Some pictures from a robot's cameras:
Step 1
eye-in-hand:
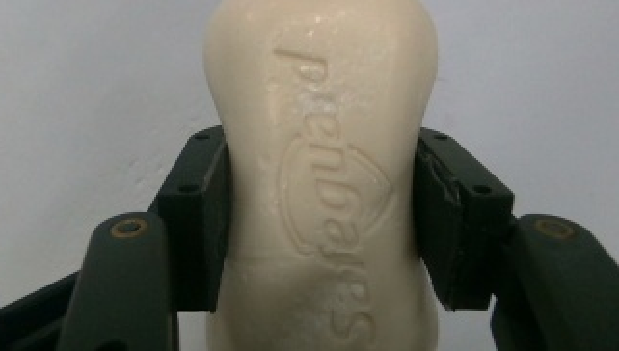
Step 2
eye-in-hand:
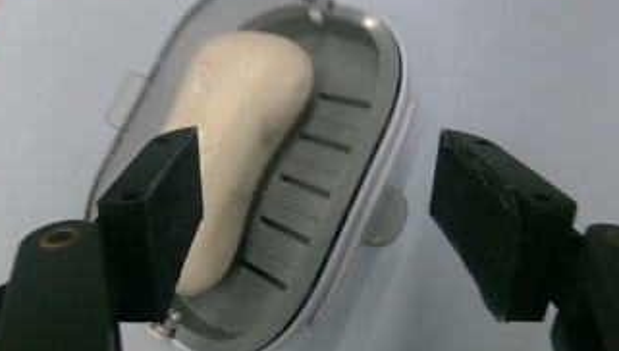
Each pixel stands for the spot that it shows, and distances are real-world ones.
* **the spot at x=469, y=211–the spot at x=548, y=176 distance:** 11 centimeters
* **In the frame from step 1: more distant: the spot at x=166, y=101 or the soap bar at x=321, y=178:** the spot at x=166, y=101
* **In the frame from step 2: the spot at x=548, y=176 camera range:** 19 centimeters
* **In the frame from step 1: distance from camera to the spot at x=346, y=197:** 9 centimeters
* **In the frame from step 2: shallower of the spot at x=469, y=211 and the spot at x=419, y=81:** the spot at x=469, y=211
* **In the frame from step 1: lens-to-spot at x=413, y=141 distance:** 10 centimeters
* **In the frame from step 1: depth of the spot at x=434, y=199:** 9 centimeters
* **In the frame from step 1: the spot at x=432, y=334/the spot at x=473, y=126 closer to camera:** the spot at x=432, y=334
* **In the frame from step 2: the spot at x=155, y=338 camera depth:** 18 centimeters
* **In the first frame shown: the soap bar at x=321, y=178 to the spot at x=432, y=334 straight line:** 5 centimeters
